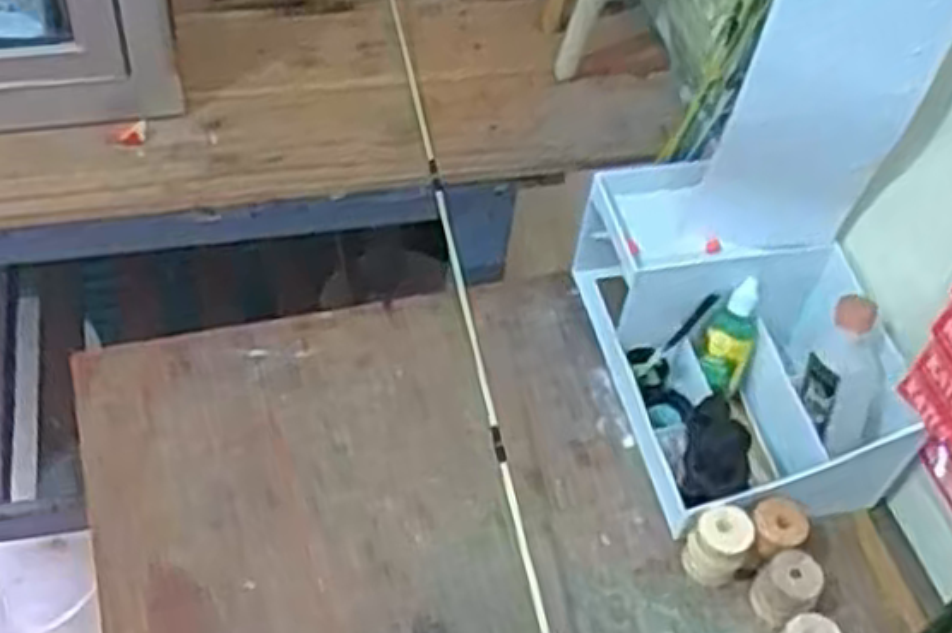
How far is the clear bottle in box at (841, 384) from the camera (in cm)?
71.4
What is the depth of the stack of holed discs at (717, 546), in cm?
70.3
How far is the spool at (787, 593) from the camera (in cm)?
69.2
